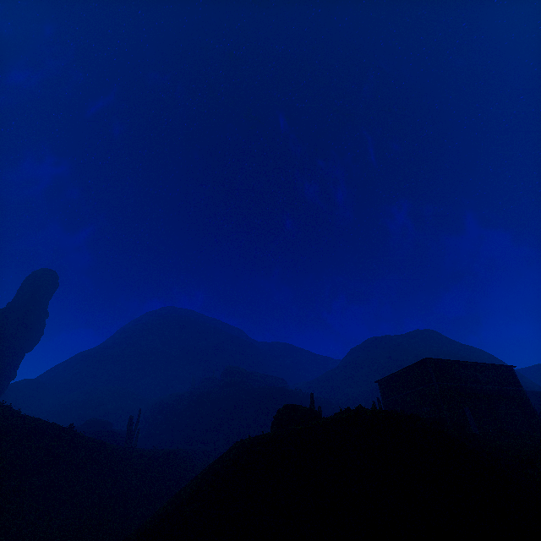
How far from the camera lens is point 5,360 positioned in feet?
158

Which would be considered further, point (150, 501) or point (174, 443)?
point (174, 443)

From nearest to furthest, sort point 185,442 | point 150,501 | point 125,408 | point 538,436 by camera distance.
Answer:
point 538,436
point 150,501
point 185,442
point 125,408

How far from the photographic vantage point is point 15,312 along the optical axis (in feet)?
176

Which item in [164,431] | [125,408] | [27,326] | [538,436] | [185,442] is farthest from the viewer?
[125,408]

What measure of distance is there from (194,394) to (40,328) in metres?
35.0

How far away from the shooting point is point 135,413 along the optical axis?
58.7 metres

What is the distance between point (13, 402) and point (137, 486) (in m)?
52.8

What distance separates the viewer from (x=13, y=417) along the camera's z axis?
25.2 metres

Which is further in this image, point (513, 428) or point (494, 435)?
point (513, 428)

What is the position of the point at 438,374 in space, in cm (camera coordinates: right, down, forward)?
(1507, 930, 2430)

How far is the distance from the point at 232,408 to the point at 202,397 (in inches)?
313

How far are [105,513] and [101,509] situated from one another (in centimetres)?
46

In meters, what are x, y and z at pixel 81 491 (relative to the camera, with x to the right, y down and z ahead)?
(-15.09, 17.66, 21.61)

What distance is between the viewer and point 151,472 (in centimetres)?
2880

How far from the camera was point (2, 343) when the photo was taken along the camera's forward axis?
4916 cm

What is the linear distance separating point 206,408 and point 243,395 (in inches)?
282

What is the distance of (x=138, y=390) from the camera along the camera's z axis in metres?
74.6

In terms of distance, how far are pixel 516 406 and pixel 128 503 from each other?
35.0 m

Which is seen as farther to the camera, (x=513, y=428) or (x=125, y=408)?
(x=125, y=408)

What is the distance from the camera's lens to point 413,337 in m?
71.9

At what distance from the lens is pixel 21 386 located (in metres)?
60.9

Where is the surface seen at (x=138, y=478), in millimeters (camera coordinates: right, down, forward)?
(-13006, 20485, 26594)
